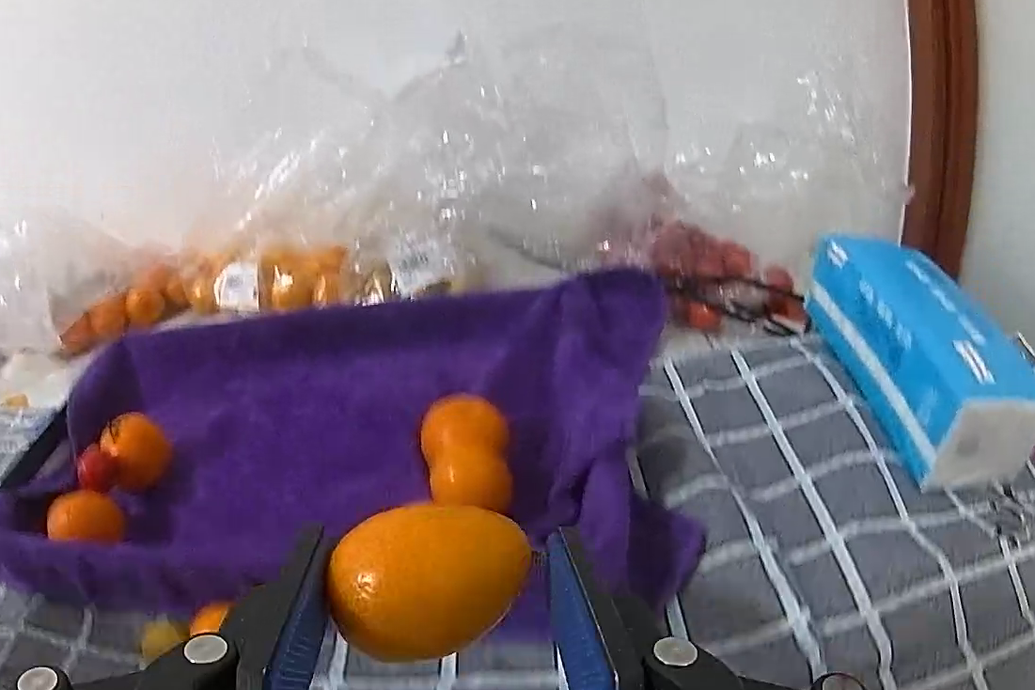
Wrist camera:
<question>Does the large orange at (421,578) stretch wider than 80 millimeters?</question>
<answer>no</answer>
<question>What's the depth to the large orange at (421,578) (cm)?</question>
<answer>9.9</answer>
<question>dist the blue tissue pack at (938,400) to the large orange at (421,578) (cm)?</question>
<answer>23.7</answer>
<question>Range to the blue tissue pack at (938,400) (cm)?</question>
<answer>18.3</answer>
